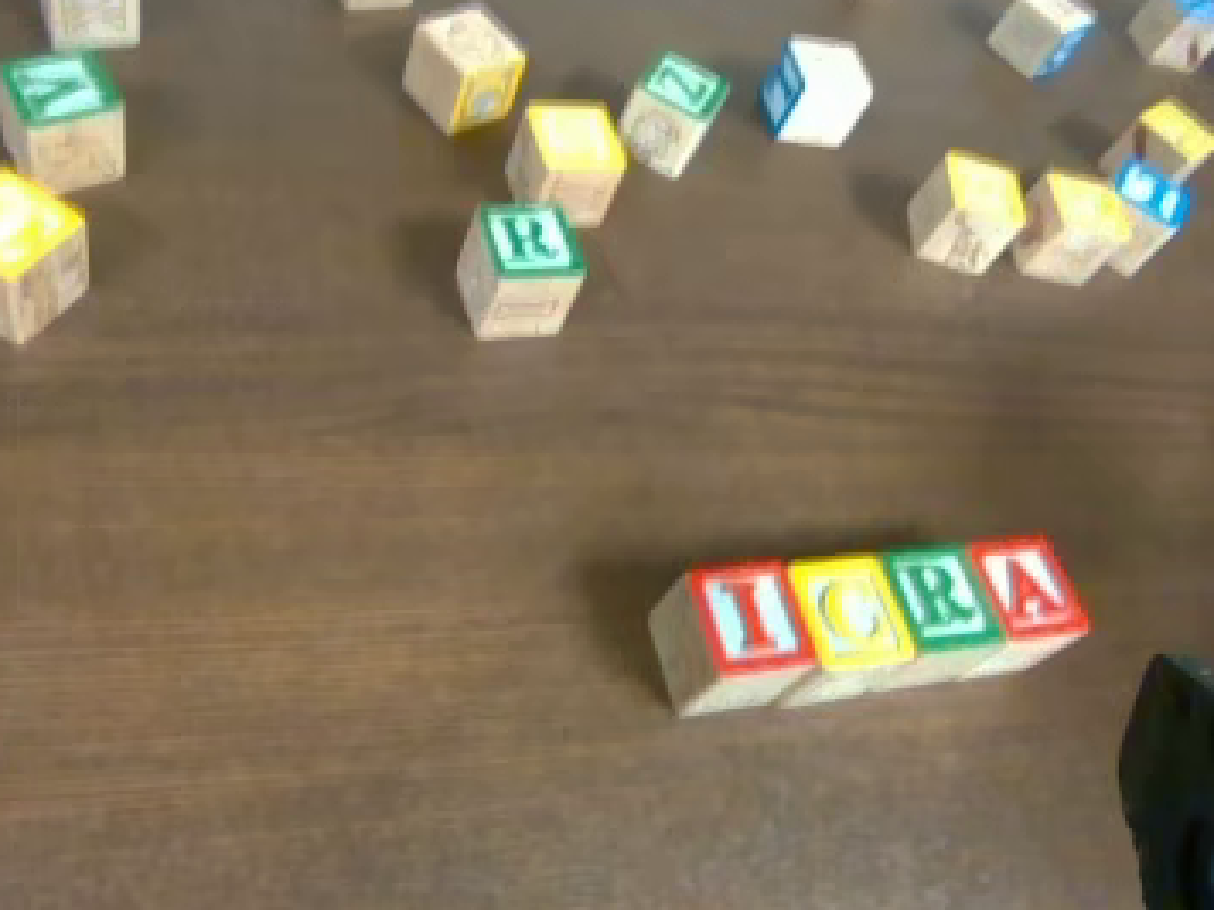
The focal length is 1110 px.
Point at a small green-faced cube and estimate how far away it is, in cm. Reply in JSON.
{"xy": [66, 131], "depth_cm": 33.6}
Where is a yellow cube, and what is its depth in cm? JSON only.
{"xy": [11, 253], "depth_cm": 30.0}
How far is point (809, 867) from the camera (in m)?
0.29
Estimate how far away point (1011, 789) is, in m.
0.32
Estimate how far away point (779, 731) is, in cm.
31.0
